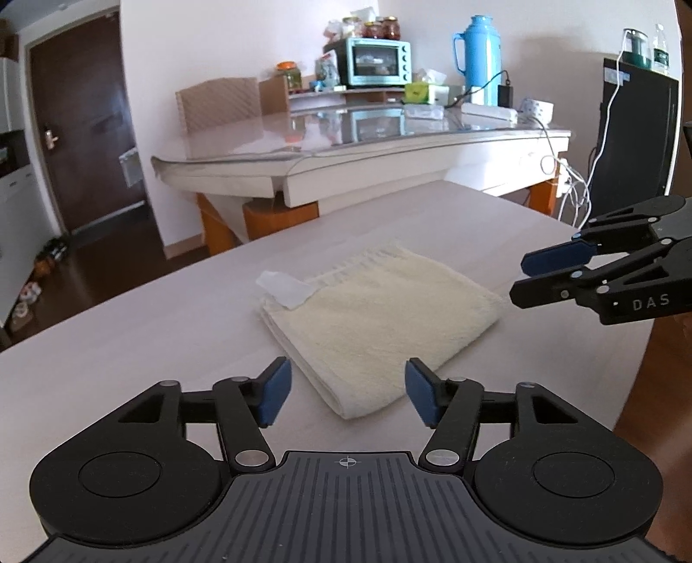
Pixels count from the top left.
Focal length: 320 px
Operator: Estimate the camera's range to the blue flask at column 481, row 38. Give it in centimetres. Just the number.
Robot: 72.6
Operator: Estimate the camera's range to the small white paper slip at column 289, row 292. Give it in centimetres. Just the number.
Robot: 25.0
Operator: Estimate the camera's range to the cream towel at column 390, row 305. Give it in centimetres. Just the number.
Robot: 24.6
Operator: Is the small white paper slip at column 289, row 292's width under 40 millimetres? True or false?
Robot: true
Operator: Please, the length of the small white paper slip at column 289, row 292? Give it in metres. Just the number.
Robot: 0.041
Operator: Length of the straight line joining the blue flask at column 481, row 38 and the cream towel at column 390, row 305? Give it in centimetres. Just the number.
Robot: 100.8
